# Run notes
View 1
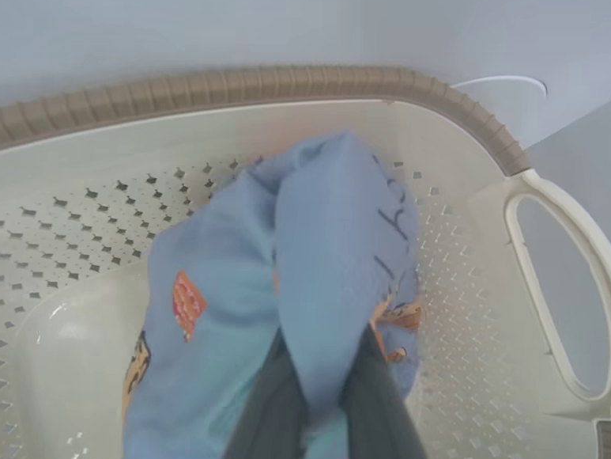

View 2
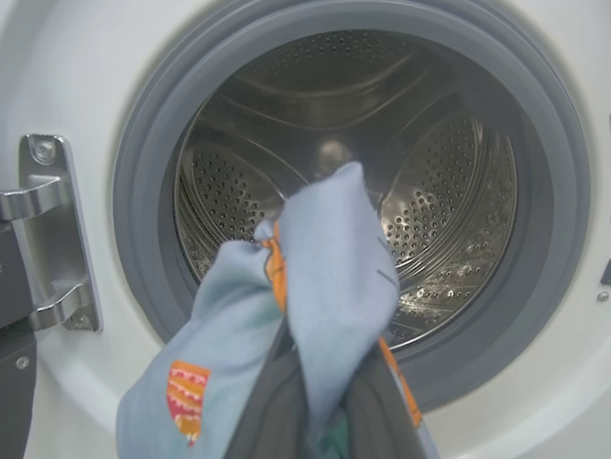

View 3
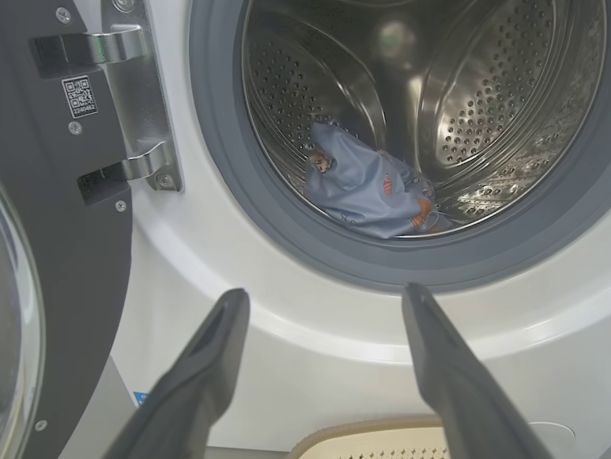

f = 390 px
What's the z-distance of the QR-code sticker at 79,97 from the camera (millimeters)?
Seen from the camera, the QR-code sticker at 79,97 lies at a depth of 208 mm.

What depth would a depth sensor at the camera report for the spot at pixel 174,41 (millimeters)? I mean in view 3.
Along the camera's viewing axis, the spot at pixel 174,41 is 243 mm out.

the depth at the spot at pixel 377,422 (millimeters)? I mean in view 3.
The spot at pixel 377,422 is at a depth of 399 mm.

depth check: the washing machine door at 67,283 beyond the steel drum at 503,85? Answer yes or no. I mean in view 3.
no

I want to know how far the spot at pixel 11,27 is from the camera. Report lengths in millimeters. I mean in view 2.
The distance from the camera to the spot at pixel 11,27 is 191 mm.

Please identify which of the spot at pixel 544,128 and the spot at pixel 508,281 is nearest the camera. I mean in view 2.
Of the spot at pixel 508,281 and the spot at pixel 544,128, the one nearer the lens is the spot at pixel 544,128.

